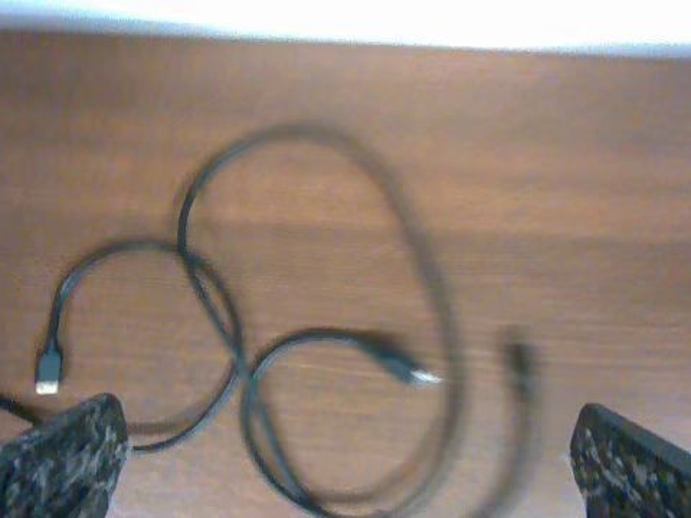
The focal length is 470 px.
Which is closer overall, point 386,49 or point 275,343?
point 275,343

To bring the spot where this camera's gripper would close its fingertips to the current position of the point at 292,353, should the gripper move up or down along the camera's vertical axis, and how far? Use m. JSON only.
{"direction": "down", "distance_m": 0.030}

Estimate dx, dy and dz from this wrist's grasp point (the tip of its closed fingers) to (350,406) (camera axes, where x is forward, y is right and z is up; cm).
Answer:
(21.6, 0.2, -6.4)

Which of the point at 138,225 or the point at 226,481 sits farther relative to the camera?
the point at 138,225

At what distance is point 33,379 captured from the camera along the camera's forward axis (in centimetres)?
32.3

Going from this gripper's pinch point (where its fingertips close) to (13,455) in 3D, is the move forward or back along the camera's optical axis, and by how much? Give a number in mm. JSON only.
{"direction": "back", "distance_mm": 27}

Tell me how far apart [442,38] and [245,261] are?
0.216 metres

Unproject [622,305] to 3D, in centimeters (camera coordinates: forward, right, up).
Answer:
(31.0, 18.8, -3.2)

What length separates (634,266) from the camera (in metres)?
0.312

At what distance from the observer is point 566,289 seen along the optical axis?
1.027ft

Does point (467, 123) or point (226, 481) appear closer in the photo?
point (226, 481)

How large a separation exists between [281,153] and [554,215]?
197mm

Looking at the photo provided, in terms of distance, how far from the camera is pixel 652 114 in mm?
325

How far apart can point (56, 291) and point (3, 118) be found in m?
0.137

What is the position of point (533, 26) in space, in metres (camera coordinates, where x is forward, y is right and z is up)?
(0.335, 0.137, 0.170)

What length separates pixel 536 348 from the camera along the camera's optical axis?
1.014ft

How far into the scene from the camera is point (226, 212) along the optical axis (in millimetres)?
332

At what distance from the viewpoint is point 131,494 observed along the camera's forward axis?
0.310m

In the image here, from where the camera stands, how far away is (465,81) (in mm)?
334

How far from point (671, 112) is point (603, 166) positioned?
6.4cm

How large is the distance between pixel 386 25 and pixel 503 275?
0.201 m

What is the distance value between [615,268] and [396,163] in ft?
0.547

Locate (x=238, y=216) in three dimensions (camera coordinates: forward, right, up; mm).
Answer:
(331, -75, 30)

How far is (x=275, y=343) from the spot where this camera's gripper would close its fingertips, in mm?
230

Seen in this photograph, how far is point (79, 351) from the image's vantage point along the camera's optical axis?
0.324 metres
